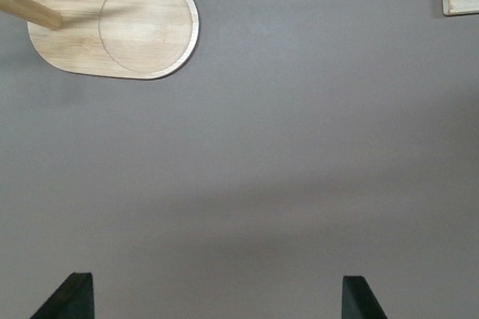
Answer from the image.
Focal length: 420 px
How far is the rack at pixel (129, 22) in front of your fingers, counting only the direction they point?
about 38.5 cm
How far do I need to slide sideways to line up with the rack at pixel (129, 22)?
13.9 cm to the left
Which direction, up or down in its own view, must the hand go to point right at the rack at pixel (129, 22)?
up
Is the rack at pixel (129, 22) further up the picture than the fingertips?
yes
